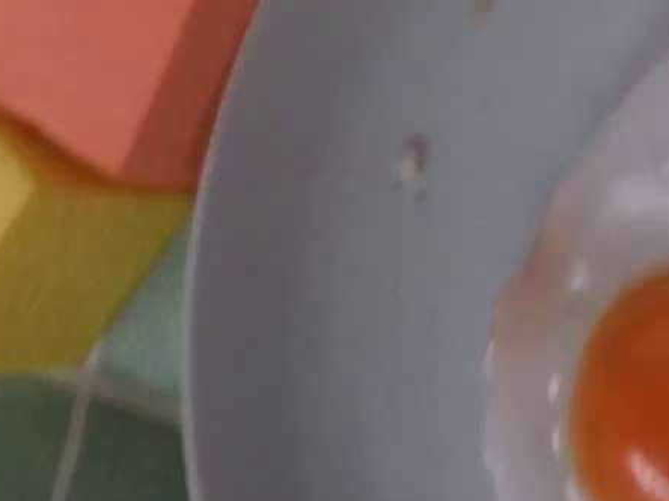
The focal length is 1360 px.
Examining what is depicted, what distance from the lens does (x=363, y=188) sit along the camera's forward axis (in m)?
0.19

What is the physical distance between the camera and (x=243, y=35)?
0.19m

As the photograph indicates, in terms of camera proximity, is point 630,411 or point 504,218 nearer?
point 630,411

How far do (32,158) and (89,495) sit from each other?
63 millimetres

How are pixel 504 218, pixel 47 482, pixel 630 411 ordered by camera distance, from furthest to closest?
pixel 47 482
pixel 504 218
pixel 630 411

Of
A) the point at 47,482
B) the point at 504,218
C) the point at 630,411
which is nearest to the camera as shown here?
the point at 630,411

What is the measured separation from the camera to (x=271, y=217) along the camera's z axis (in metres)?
0.19

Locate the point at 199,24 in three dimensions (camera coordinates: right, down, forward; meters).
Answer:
(-0.018, -0.030, 0.182)

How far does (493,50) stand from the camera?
0.606 feet

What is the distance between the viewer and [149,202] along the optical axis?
0.674 ft

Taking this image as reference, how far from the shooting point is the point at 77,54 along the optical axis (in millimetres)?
186

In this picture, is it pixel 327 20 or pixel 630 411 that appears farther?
pixel 327 20

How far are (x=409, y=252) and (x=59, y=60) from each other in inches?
2.12

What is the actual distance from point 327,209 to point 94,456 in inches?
2.49

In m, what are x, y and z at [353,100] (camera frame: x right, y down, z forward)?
(0.003, -0.021, 0.191)

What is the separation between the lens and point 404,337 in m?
0.19

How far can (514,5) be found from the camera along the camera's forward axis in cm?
18.3

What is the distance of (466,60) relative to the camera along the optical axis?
0.612ft

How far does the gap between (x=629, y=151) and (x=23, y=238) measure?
0.08m

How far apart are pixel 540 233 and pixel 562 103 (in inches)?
0.85

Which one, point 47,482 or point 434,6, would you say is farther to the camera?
point 47,482

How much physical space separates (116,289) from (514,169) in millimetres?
70

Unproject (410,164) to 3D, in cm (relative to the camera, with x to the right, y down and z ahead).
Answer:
(1.1, -1.2, 19.1)
